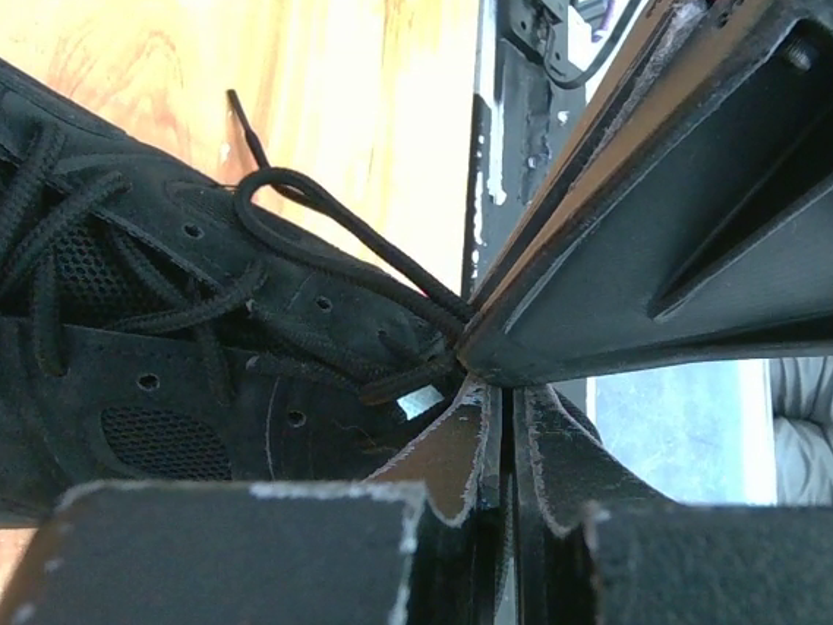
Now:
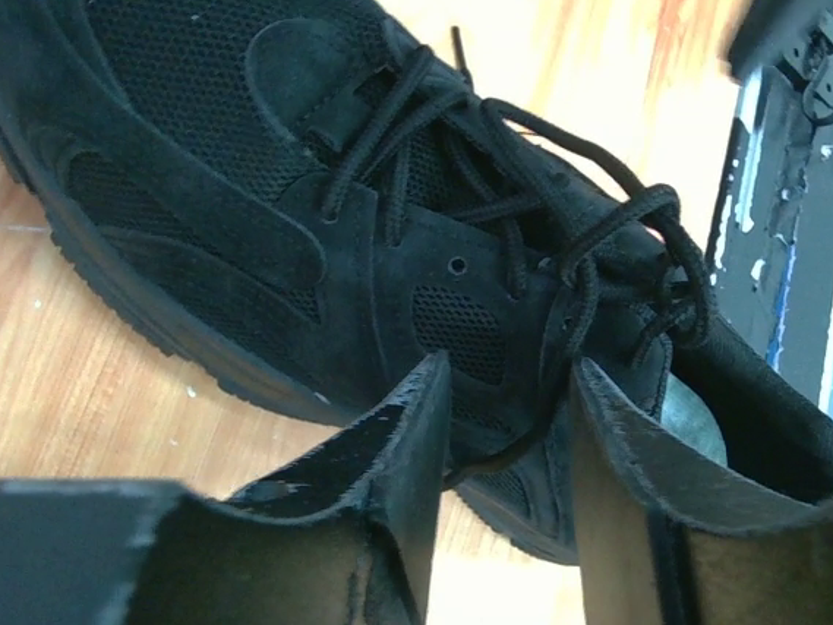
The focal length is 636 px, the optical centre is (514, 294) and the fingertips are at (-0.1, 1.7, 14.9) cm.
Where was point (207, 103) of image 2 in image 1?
out of view
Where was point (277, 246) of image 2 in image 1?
out of view
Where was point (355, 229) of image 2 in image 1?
out of view
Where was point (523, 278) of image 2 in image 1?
[229, 384]
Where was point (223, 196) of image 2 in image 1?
out of view
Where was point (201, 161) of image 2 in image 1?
out of view
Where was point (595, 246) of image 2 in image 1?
[309, 335]
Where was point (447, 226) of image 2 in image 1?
[123, 342]
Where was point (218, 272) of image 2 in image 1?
out of view
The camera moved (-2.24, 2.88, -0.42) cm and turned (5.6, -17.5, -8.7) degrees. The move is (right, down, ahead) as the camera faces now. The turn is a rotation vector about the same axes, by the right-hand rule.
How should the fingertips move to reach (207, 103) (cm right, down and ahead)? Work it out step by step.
Same point in image 1: out of view, so can't triangulate
Depth ≈ 13.3 cm
Right of the camera = (x - centre x) · depth / focal length = (207 - 514) · 13.3 / 636 = -6.4 cm
Down from the camera = (y - centre y) · depth / focal length = (103 - 294) · 13.3 / 636 = -4.0 cm
From the fingertips = (right, down, depth) - fingertips = (-6.4, -4.0, 13.3) - (-0.1, 1.7, 14.9) = (-6.3, -5.7, -1.6) cm
If I closed now, would that point be between the fingertips? no
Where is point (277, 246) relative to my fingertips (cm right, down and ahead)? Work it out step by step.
Same point in image 1: out of view, so can't triangulate
Depth ≈ 14.3 cm
Right of the camera = (x - centre x) · depth / focal length = (277 - 514) · 14.3 / 636 = -5.3 cm
Down from the camera = (y - centre y) · depth / focal length = (246 - 294) · 14.3 / 636 = -1.1 cm
From the fingertips = (right, down, depth) - fingertips = (-5.3, -1.1, 14.3) - (-0.1, 1.7, 14.9) = (-5.2, -2.8, -0.6) cm
If I closed now, would that point be between the fingertips? no
